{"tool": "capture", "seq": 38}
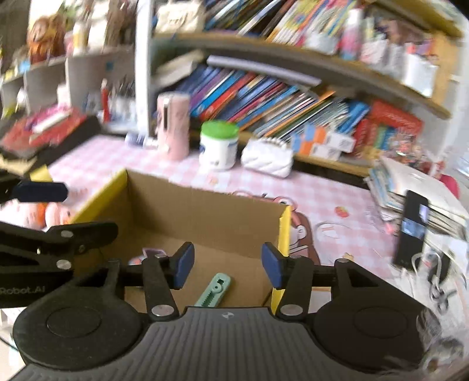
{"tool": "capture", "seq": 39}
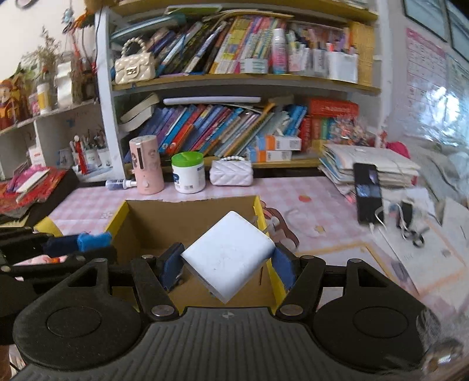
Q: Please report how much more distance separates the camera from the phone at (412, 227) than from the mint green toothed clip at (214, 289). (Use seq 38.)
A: around 49 millimetres
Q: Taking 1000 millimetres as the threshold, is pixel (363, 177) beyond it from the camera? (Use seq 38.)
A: no
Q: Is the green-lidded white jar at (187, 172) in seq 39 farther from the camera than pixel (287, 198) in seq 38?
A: yes
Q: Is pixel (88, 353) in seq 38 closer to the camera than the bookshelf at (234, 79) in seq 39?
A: yes
